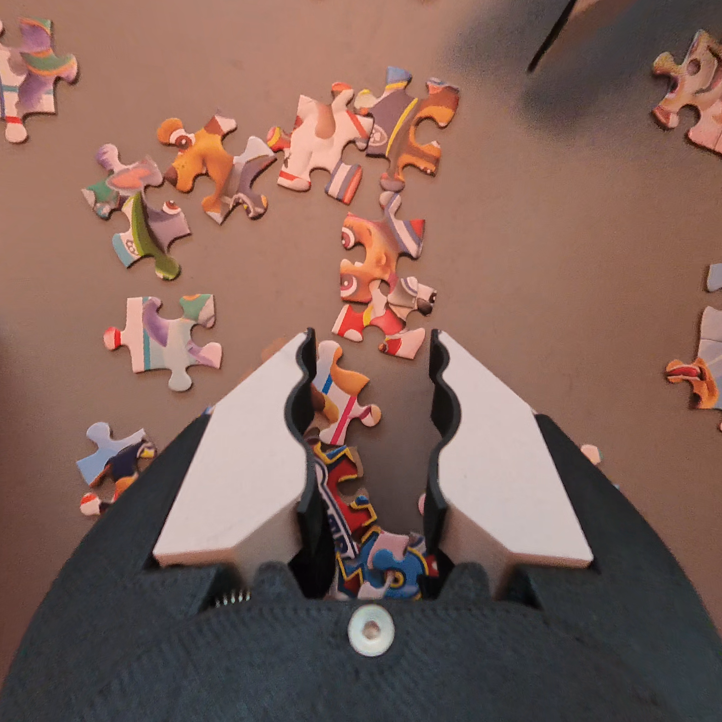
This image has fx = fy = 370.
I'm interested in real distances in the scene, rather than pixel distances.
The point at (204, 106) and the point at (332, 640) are 7.9 inches apart.
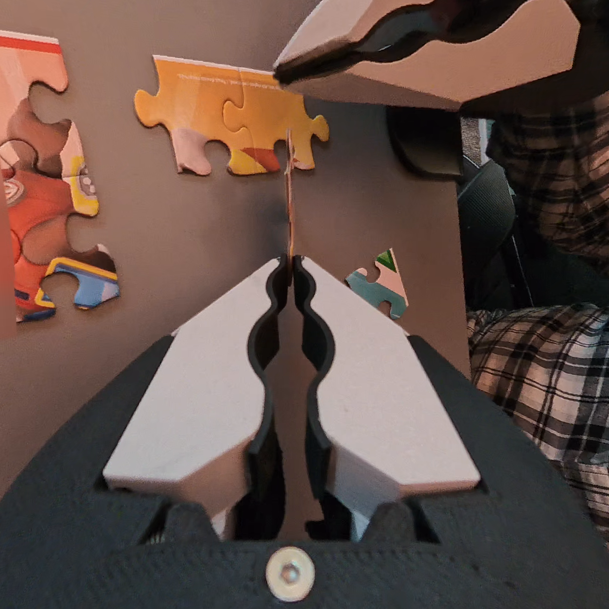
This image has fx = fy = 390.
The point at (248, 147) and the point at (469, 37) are 3.3 inches apart.
